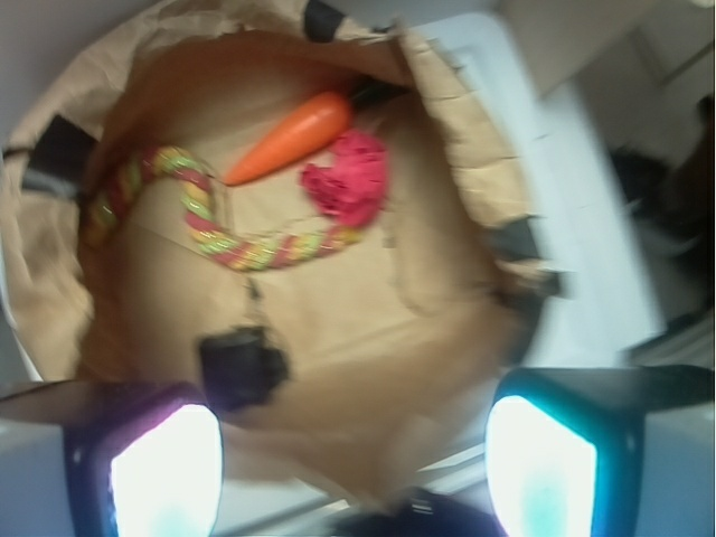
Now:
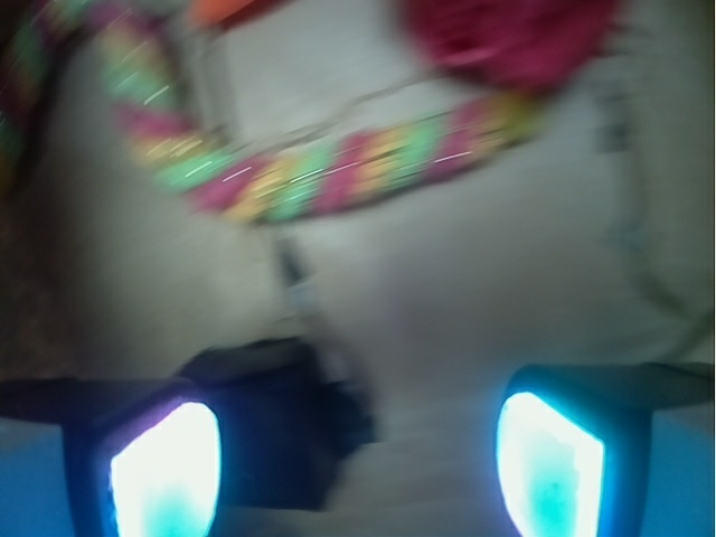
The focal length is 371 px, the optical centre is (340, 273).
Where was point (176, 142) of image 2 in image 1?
[207, 231]
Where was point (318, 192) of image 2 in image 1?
[272, 258]
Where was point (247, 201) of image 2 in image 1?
[239, 261]
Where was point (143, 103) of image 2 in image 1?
[196, 211]
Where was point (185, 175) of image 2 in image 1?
[214, 246]
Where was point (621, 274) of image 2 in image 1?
[396, 297]
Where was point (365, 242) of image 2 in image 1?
[290, 281]
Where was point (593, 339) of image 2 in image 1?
[387, 325]
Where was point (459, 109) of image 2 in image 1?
[329, 229]
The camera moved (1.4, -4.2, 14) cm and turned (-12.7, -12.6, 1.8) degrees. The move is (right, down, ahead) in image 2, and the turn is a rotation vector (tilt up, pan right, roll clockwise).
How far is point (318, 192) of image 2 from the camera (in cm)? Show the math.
Same point in image 1: (272, 258)
Lens distortion: small
Without the rotation = (272, 258) rotated by (12.7, 12.6, -1.8) degrees = (352, 175)
Parallax in x = 352 - 318 = 34 px
Pixels from centre = 352 - 340 = 12 px
Depth = (focal length × move right - pixels from centre × move ahead) / parallax = (371 × 1.4 - 12 × 14) / 34 = (519.4 - 168) / 34 = 351.4 / 34 = 10.3 cm
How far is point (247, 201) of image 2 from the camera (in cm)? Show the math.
Same point in image 1: (239, 261)
Lens distortion: small
Without the rotation = (239, 261) rotated by (12.7, 12.6, -1.8) degrees = (320, 180)
Parallax in x = 320 - 247 = 73 px
Pixels from centre = 320 - 340 = -20 px
Depth = (focal length × move right - pixels from centre × move ahead) / parallax = (371 × 1.4 - (-20) × 14) / 73 = (519.4 - (-280)) / 73 = 799.4 / 73 = 11.0 cm
